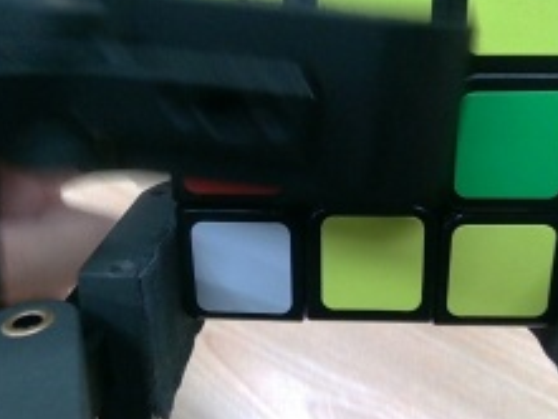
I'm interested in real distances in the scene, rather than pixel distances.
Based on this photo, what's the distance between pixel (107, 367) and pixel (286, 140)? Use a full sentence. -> The actual distance between pixel (107, 367) and pixel (286, 140) is close to 38 millimetres.
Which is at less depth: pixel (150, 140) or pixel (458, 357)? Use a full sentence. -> Weighing pixel (150, 140) against pixel (458, 357) for camera distance, the nearer is pixel (150, 140).
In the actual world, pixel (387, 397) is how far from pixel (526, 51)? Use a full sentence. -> The 3D distance between pixel (387, 397) and pixel (526, 51) comes to 167 millimetres.
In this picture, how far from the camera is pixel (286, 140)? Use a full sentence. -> The range from the camera to pixel (286, 140) is 60 millimetres.
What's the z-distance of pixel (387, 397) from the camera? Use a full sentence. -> Pixel (387, 397) is at a depth of 208 millimetres.
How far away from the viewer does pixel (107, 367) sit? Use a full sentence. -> Along the camera's viewing axis, pixel (107, 367) is 73 millimetres out.
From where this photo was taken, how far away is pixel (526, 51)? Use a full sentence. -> Pixel (526, 51) has a depth from the camera of 69 millimetres.
